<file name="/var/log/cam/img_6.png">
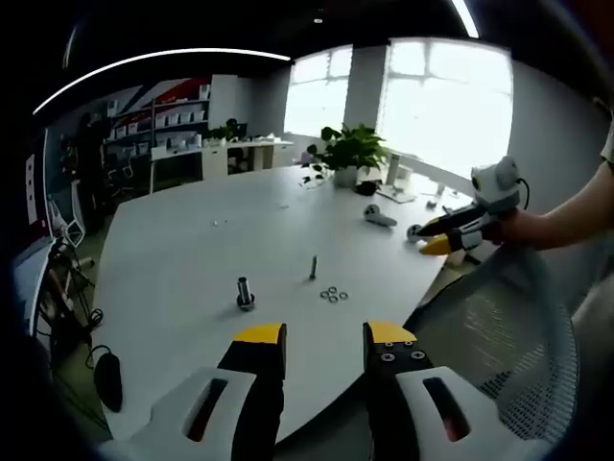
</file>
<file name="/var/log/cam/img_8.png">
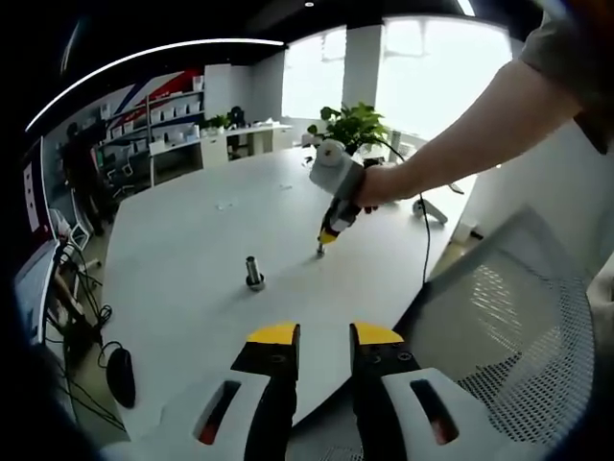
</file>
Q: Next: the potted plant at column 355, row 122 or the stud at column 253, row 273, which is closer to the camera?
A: The stud
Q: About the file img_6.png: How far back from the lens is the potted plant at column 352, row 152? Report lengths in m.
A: 0.96 m
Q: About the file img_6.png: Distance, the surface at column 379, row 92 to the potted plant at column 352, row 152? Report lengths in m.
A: 2.00 m
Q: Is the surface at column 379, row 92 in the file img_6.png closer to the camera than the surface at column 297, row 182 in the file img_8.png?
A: No
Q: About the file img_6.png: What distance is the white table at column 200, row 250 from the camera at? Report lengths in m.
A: 0.46 m
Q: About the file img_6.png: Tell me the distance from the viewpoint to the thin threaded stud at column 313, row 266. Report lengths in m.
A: 0.41 m
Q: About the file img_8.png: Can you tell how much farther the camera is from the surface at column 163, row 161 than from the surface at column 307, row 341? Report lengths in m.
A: 3.16 m
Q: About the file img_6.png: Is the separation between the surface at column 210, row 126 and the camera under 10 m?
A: Yes
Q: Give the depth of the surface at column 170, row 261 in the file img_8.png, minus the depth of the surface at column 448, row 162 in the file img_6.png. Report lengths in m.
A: -1.61 m
